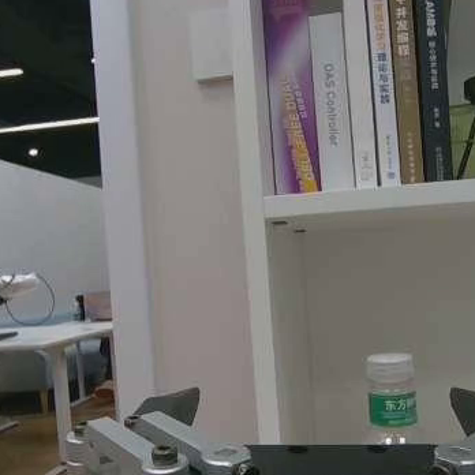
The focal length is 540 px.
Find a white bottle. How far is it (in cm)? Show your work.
Location: (388, 370)
Edges: (369, 399), (416, 398)
Apparent size = √((416 - 369)² + (399 - 398)²) = 47 px
Actual size ≈ 3.9 cm
Depth = focal length × actual size / apparent size = 540 × 3.9 / 47 = 44.8 cm
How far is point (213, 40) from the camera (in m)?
0.686
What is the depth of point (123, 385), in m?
0.717
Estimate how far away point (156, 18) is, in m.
0.704
